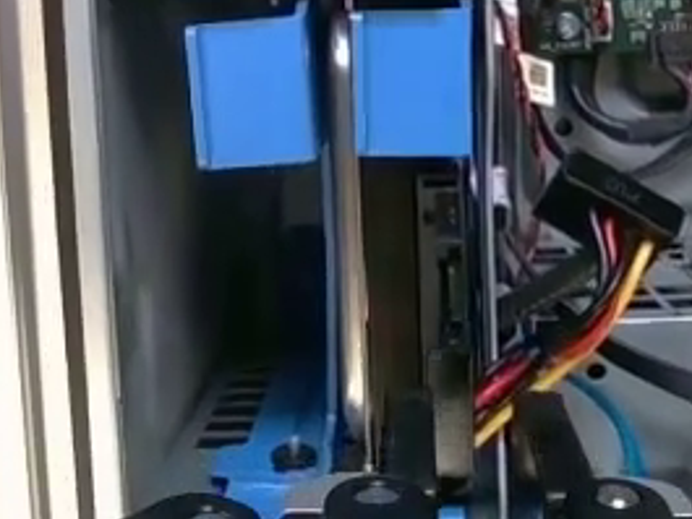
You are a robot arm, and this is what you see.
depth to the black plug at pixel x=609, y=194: 18.1 centimeters
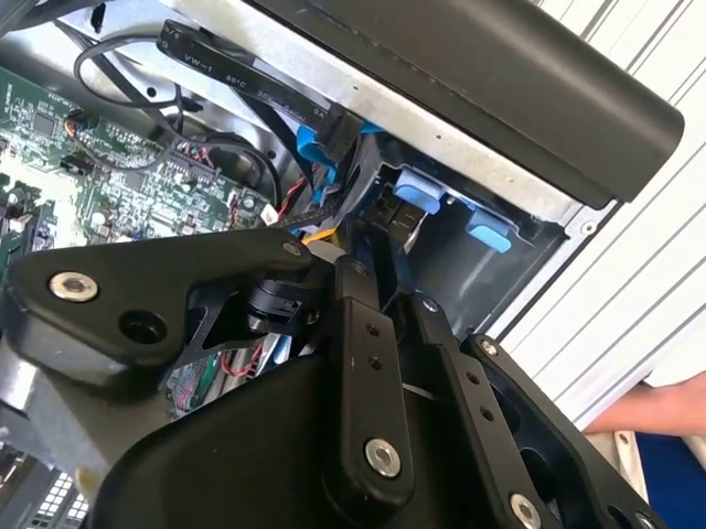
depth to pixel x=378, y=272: 13.6 centimeters
